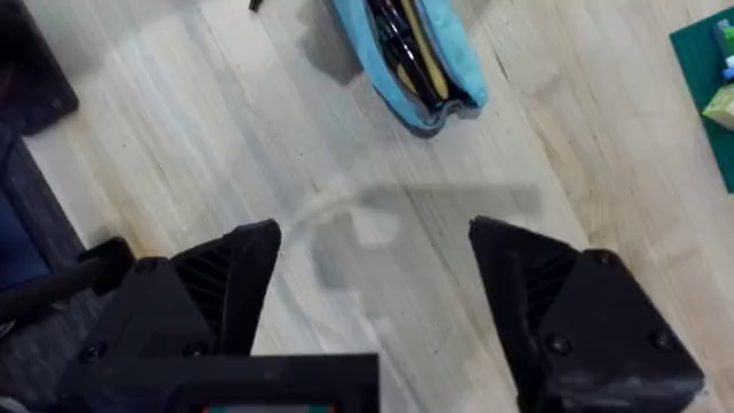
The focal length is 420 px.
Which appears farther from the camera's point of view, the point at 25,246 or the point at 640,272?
the point at 25,246

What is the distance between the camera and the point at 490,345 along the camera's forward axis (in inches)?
16.48

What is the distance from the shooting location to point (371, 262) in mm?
415

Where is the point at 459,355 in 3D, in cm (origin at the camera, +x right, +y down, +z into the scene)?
(8.7, 15.5, 42.0)

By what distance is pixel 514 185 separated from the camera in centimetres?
40.3

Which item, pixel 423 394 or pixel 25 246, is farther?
pixel 25 246

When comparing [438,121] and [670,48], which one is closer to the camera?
[438,121]

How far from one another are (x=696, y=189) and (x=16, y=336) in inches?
67.56

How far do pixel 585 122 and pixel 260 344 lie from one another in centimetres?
38.6

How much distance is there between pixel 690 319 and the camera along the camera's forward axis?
0.408 meters

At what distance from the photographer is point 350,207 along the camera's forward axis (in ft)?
1.350

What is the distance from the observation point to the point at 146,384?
0.097 m

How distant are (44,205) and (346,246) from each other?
1.276 meters

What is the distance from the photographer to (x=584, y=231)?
40.4 cm

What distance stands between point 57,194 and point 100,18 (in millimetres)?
179

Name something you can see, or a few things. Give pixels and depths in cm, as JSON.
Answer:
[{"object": "yellowish pen", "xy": [427, 57], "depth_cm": 33.8}]

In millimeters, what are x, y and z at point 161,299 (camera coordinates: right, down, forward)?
(-64, 30, 127)

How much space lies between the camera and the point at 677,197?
0.398m
